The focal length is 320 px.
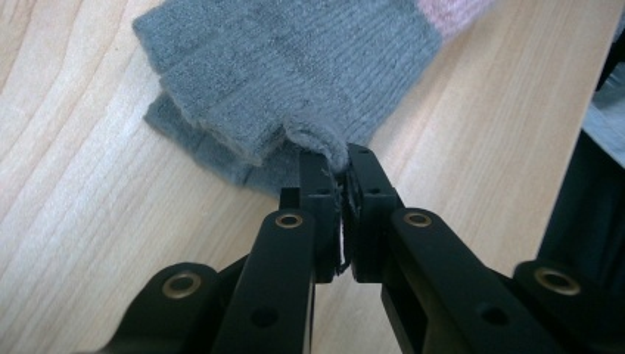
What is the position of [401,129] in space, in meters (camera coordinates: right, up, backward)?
(0.044, 0.024, -0.157)

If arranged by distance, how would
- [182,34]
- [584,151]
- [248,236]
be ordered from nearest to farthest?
[182,34], [248,236], [584,151]

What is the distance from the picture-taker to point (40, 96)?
12.8cm

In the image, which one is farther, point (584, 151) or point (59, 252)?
point (584, 151)

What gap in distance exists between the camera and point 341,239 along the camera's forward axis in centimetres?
9.3

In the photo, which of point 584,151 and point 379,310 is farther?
point 584,151

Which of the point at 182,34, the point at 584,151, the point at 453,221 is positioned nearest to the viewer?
the point at 182,34

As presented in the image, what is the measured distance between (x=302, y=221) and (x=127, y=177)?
91 mm

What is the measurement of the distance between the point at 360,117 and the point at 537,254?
12.1cm

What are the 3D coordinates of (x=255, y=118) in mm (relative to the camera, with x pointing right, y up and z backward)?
(-21, 21, -116)

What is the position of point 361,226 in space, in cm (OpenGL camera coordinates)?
(1.3, -1.3, -8.4)

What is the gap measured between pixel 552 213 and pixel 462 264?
0.16 meters

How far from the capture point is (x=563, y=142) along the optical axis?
0.581ft

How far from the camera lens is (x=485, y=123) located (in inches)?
6.62

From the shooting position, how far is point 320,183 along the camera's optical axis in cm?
8.8

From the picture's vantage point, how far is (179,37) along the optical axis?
115mm

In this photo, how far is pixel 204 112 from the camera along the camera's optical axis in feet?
0.37

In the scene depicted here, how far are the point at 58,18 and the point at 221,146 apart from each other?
88 mm

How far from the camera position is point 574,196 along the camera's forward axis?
181 mm

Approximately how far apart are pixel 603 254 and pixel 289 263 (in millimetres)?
207

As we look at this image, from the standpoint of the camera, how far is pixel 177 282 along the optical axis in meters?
0.06

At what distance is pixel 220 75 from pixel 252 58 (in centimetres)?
1.7

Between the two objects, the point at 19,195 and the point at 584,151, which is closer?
the point at 19,195
